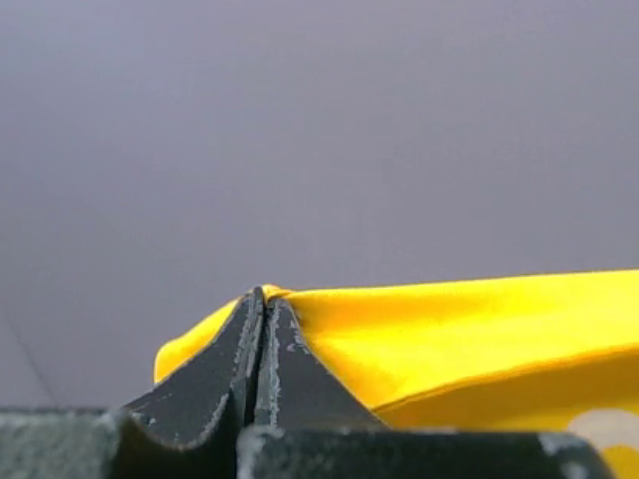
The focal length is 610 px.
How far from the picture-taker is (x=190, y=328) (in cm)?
76.0

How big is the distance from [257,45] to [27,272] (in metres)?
0.364

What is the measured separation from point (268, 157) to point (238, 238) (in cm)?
10.6

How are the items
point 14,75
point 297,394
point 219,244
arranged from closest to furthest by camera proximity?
point 297,394
point 14,75
point 219,244

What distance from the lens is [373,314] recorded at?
0.519 feet

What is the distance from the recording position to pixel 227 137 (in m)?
0.646

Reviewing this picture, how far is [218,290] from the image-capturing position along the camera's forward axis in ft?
2.428

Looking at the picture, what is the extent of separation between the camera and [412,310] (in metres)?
0.161

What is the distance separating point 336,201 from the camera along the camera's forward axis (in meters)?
0.710

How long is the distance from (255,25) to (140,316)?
0.371 metres

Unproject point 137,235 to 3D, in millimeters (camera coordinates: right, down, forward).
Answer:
(-207, -4, 683)

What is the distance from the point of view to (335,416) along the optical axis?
0.078 meters

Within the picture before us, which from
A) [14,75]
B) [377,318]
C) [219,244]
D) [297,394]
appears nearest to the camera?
[297,394]

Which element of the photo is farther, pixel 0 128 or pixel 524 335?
pixel 0 128

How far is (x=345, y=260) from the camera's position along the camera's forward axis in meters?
0.752

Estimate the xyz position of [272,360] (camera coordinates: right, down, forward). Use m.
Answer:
(-0.008, 0.020, 0.102)

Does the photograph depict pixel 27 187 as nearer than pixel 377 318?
No

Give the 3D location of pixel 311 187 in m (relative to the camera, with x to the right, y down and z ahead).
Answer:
(-0.010, -0.059, 0.695)

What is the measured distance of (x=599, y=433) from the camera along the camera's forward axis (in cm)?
16.9

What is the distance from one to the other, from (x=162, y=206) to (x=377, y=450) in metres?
0.664

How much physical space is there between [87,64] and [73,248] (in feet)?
0.679

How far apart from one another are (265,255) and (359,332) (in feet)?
1.893
